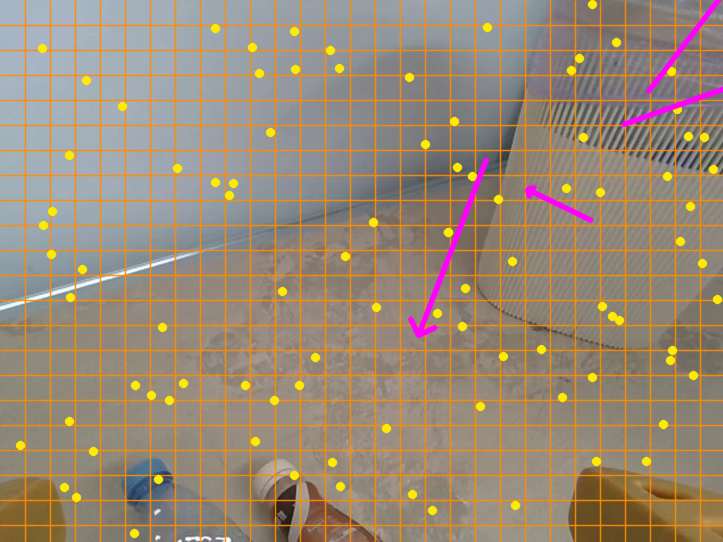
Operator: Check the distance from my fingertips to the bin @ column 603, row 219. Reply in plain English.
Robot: Estimated at 43.8 centimetres.
